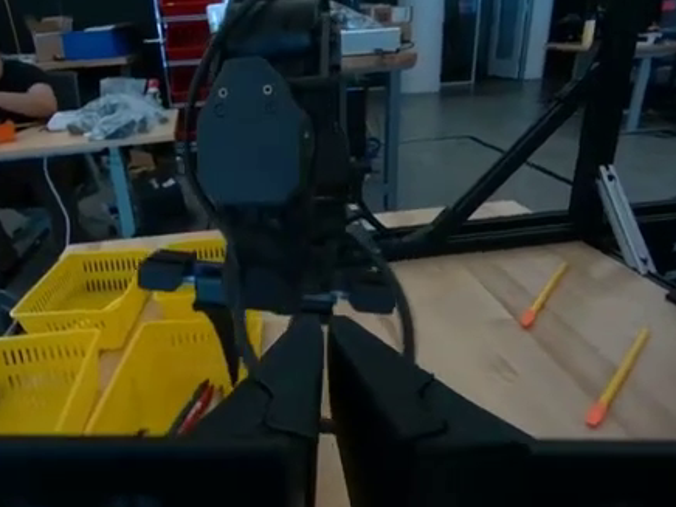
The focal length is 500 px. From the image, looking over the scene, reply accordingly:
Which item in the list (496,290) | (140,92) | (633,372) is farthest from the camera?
(140,92)

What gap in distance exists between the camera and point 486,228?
74.4cm

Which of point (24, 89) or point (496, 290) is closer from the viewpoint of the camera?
point (496, 290)

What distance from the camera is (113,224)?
8.634ft

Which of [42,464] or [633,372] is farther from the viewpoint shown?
[633,372]

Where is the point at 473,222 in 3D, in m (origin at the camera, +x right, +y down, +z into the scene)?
(0.194, -0.045, 0.752)

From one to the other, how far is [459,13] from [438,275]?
5.297 m

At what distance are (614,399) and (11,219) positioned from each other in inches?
121.65

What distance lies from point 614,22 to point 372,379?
2.299 ft

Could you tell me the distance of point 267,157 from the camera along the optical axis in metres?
0.262

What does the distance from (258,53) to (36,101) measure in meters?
2.273

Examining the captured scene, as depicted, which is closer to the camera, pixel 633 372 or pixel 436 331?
pixel 633 372

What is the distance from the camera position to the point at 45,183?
209.4 centimetres

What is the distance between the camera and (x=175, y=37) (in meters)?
3.534

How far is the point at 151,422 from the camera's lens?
1.329ft

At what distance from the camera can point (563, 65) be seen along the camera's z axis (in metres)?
5.383

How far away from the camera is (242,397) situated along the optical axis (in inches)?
2.68

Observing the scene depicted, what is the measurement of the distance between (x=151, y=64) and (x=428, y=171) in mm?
2183

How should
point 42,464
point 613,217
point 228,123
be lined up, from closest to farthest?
point 42,464
point 228,123
point 613,217

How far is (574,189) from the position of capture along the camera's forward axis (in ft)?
2.398

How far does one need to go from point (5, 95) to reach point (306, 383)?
252.8 centimetres

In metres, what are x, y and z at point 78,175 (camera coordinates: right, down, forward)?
(-1.221, -0.365, 2.244)

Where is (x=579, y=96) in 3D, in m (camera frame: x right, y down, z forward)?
(0.301, -0.197, 0.662)
